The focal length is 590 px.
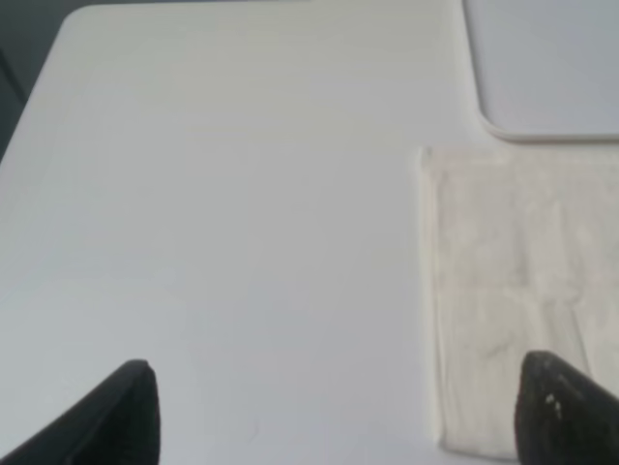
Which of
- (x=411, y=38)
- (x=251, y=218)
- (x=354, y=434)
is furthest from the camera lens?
(x=411, y=38)

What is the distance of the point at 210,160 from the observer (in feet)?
1.612

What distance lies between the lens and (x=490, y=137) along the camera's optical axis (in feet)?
1.650

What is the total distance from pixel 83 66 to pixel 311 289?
12.97 inches

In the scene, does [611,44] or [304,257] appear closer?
[304,257]

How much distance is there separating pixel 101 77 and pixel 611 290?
0.467 m

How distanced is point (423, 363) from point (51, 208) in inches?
11.98

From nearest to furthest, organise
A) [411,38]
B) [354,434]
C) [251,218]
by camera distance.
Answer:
[354,434]
[251,218]
[411,38]

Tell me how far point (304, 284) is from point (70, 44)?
0.362 meters

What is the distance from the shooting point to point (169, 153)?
496 mm

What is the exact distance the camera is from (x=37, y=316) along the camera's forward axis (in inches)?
16.07

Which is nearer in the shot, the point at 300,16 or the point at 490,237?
the point at 490,237

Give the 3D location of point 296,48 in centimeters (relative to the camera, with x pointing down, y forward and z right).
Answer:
(-17.7, 57.7, -1.1)

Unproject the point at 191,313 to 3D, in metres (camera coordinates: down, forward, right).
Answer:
(0.057, 0.407, -0.081)

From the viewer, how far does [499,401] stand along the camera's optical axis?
36.7 centimetres

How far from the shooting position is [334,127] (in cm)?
51.2

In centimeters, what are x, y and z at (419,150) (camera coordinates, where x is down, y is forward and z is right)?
(-6.7, 49.4, 9.3)

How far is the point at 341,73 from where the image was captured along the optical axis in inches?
21.83

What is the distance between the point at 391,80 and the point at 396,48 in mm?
47

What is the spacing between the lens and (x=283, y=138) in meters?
0.506

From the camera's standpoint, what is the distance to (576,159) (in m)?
0.485

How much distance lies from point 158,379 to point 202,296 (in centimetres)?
6.4
